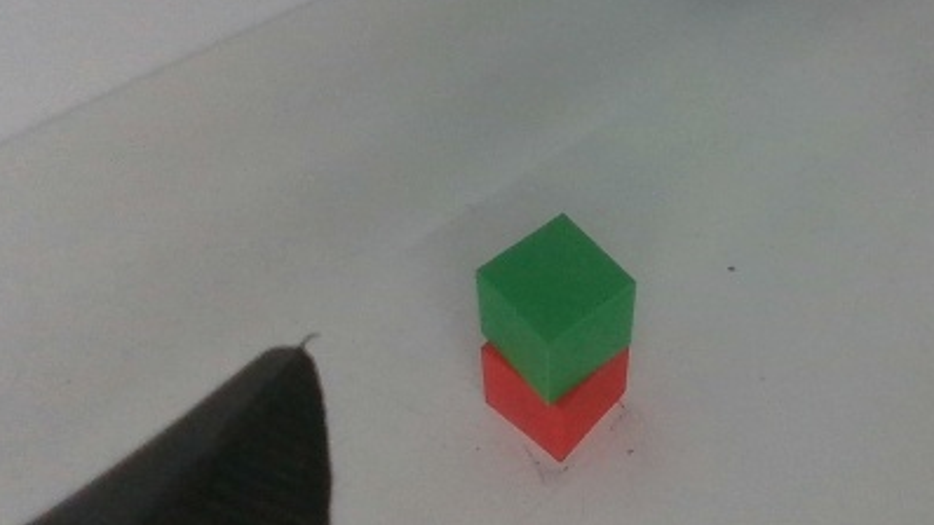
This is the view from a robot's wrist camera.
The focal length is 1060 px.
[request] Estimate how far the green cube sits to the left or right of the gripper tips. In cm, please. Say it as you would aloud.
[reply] Three centimetres left.
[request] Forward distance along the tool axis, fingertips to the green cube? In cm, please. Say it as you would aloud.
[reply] Thirty centimetres.
